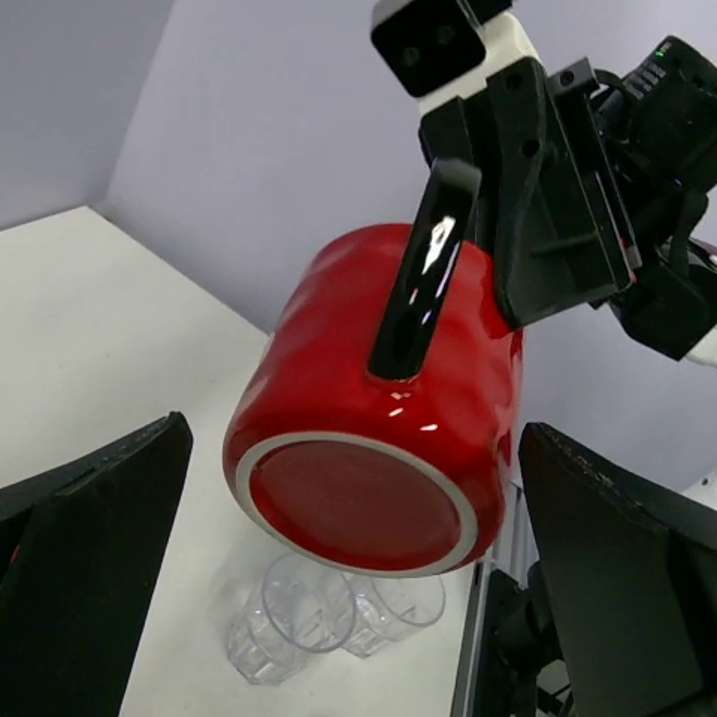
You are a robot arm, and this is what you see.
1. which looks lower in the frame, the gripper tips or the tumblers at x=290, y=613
the tumblers at x=290, y=613
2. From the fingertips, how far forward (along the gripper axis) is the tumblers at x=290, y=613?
7.9 centimeters
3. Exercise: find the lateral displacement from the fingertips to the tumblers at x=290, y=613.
7.3 centimeters left
